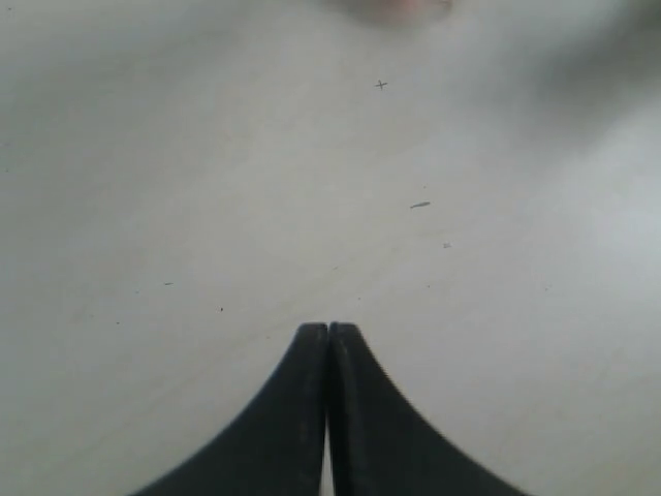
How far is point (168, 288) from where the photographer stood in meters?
0.295

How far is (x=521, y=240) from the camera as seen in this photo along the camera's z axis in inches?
12.71

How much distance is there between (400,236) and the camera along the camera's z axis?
0.320m

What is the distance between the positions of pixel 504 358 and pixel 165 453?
0.186m

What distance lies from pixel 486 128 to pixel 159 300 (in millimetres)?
249

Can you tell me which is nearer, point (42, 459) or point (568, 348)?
point (42, 459)

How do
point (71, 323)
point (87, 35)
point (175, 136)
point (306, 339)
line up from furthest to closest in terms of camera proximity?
point (87, 35) > point (175, 136) > point (71, 323) > point (306, 339)

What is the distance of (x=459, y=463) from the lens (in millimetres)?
66

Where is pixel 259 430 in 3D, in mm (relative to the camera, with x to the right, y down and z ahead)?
(-10, 29, 73)

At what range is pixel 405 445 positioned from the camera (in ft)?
0.229

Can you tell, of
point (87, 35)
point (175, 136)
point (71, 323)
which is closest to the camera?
point (71, 323)

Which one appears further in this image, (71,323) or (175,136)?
(175,136)

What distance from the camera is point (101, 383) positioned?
269 mm

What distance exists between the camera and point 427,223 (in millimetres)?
325

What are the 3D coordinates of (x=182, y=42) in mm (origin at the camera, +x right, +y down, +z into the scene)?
(-112, -139, 391)

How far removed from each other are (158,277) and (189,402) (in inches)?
2.94

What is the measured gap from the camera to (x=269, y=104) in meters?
0.366

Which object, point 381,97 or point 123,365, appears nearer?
point 123,365

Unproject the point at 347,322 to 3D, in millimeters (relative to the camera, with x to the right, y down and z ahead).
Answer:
(11, 56, 291)

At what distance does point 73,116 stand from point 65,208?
74mm

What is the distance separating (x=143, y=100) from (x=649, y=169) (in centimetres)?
35.6

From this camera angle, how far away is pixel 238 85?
373mm

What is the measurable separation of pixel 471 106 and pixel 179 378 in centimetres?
27.0
